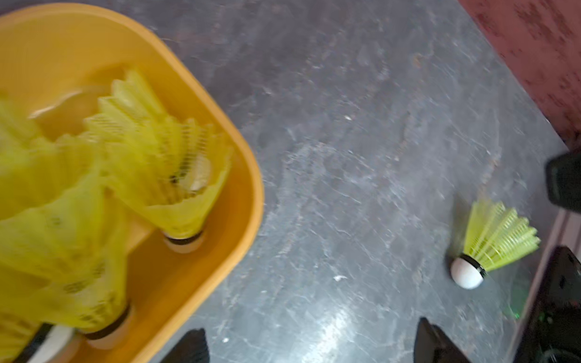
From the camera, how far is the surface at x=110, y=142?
7.2 in.
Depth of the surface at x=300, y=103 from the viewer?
11.5 in.
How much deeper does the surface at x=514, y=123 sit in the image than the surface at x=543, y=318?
Depth difference is 2.9 in.
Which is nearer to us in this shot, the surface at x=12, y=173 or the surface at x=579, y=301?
Going with the surface at x=12, y=173.
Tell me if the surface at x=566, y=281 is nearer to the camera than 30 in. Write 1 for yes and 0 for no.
1
